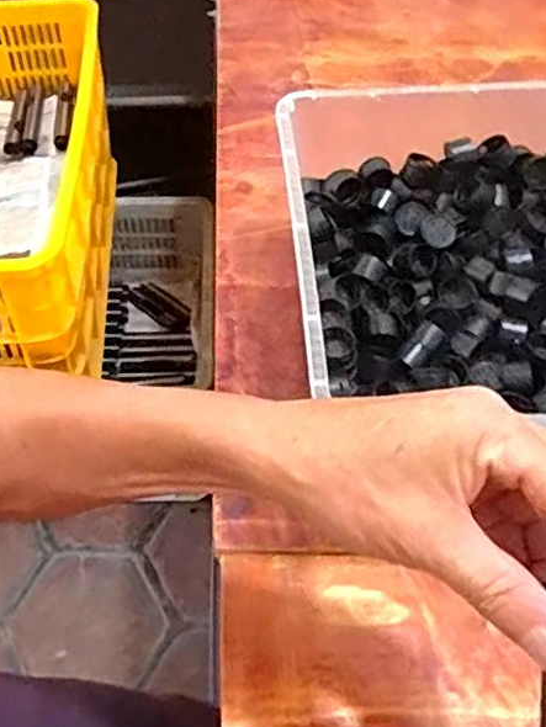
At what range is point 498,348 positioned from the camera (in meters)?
0.526

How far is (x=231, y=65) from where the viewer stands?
812 mm

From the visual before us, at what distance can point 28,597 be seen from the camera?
1091mm

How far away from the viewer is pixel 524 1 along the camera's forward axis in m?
0.912

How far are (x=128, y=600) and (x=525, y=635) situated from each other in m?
0.924

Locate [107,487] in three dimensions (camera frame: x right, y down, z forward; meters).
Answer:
(-0.080, 0.059, 0.340)

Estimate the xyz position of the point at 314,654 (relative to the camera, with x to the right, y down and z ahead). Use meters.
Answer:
(0.021, 0.168, 0.443)

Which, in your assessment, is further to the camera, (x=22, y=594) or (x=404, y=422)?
(x=22, y=594)

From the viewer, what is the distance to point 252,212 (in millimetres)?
669

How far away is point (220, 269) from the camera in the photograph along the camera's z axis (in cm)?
62.1

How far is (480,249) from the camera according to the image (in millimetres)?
556

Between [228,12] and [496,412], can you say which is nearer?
[496,412]

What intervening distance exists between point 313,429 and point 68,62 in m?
1.021

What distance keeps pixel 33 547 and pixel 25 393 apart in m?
0.866

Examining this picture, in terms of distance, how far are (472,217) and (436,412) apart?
1.062 feet

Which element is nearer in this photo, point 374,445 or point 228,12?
point 374,445

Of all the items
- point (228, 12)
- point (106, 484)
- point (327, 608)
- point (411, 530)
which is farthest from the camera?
point (228, 12)

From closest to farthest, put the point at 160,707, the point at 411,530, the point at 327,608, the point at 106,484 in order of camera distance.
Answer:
the point at 411,530 → the point at 106,484 → the point at 327,608 → the point at 160,707

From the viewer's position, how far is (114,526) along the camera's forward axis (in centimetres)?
116.1

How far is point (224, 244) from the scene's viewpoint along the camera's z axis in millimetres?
640

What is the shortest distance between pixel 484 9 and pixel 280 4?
250 mm

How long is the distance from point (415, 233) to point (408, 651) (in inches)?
11.44

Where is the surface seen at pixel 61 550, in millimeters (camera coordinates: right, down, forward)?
(-341, 295, 1132)
